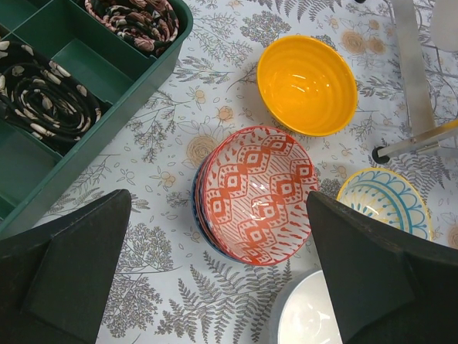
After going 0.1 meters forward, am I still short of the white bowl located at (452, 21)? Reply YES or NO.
YES
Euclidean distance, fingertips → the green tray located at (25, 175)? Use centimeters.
Roughly 24 centimeters
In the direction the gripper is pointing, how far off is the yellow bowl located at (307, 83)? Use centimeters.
Roughly 24 centimeters
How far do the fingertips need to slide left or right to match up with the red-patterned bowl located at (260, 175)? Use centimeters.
Right 4 centimeters
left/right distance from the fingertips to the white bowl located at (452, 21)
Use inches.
Right 11 inches
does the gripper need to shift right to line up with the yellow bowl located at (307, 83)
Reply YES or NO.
YES
